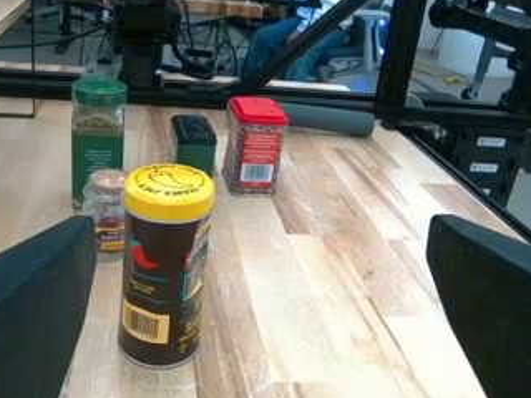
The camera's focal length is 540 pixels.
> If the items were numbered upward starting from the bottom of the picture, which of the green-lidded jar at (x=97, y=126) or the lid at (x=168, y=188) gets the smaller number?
the lid
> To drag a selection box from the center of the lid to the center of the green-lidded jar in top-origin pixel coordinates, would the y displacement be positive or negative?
negative
